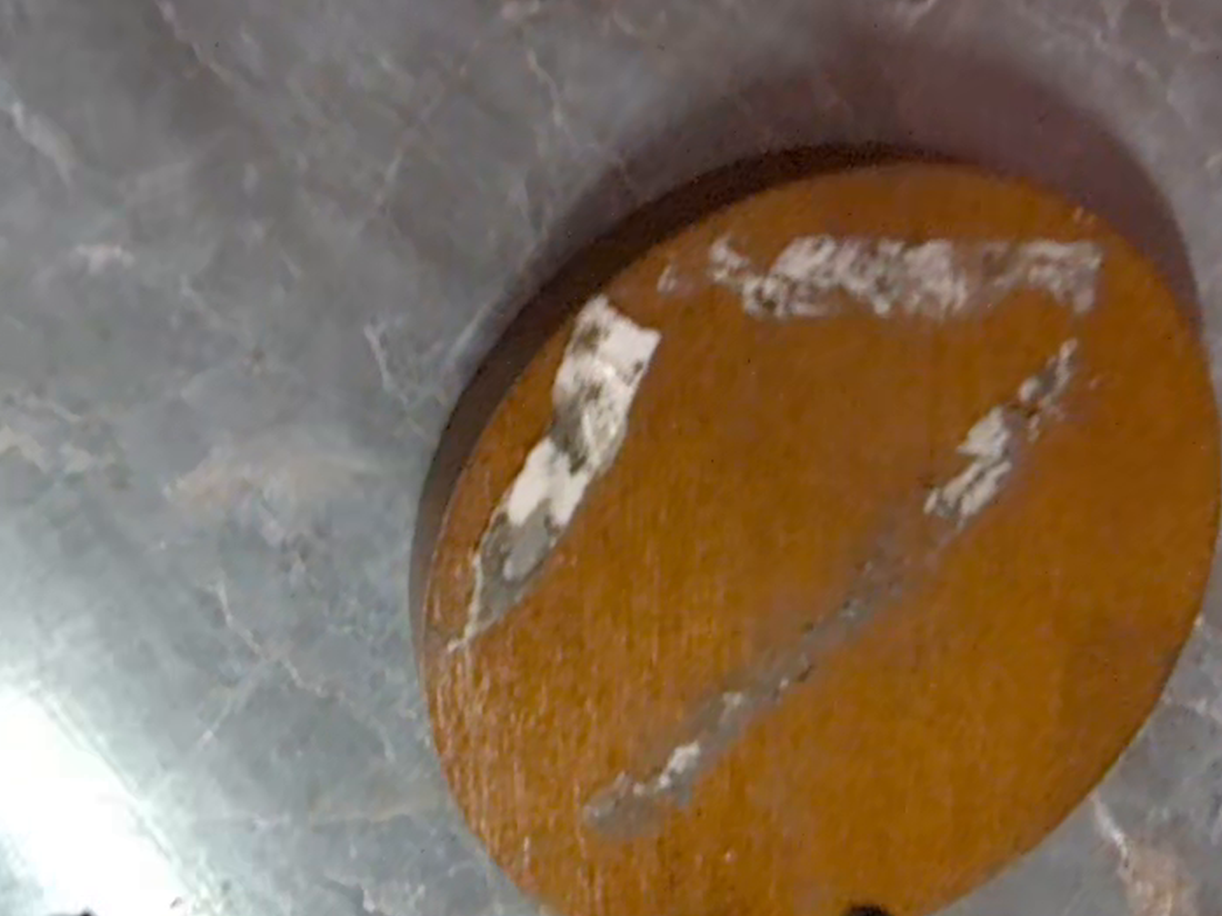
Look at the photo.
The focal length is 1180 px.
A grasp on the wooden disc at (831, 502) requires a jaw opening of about 10.8cm.
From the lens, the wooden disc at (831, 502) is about 14.8cm away.
